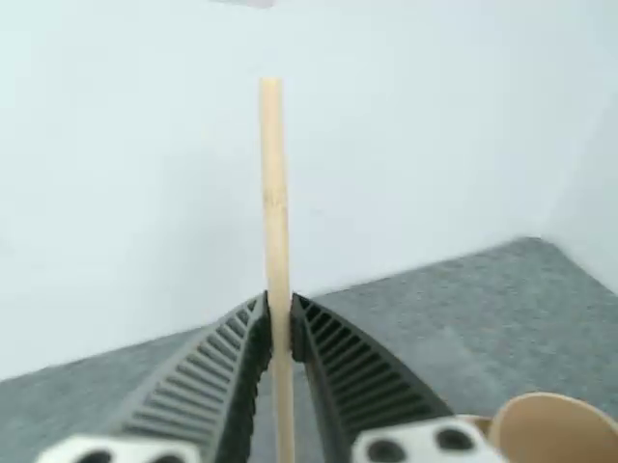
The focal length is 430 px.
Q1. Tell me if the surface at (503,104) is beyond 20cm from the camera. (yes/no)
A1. yes

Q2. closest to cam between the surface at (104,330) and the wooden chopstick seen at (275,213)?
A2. the wooden chopstick seen at (275,213)

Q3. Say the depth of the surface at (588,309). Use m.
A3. 0.593m

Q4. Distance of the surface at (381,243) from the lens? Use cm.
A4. 56.2cm

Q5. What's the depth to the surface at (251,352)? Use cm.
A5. 10.4cm

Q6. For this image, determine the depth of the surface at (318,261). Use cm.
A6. 52.9cm

